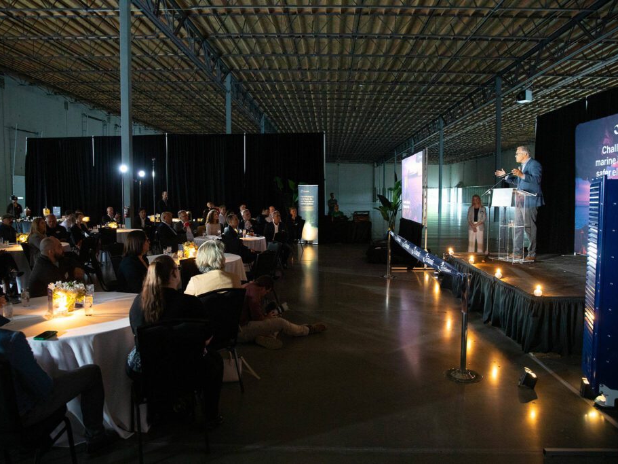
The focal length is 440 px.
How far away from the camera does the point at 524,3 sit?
7.95 m

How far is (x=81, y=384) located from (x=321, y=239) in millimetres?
11752

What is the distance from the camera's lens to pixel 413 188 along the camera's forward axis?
8.32 m

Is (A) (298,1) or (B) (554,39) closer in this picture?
(A) (298,1)

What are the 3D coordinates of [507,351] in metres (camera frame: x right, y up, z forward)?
(1.91, -1.15, 4.20)

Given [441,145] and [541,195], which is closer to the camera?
[541,195]

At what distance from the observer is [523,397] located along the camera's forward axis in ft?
10.6

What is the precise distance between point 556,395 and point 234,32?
927 cm

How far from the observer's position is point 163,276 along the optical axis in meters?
2.51

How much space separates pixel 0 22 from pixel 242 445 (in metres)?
10.8

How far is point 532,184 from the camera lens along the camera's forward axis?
609 centimetres

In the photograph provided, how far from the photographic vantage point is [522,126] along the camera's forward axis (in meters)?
21.9

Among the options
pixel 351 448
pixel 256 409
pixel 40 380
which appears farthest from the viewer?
pixel 256 409

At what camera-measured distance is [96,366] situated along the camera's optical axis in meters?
2.45

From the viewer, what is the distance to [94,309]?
3.14 meters

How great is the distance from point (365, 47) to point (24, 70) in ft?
31.6

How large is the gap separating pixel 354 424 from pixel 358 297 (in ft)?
11.7

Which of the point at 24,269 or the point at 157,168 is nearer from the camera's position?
the point at 24,269

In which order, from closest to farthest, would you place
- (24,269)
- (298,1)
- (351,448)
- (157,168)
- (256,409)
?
(351,448) < (256,409) < (24,269) < (298,1) < (157,168)

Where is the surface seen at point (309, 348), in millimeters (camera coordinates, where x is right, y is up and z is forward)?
(0, -1125, 4227)

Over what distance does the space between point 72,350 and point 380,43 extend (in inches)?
392

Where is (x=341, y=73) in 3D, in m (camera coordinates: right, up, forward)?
(0.96, 4.67, 12.82)

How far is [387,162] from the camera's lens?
121 ft
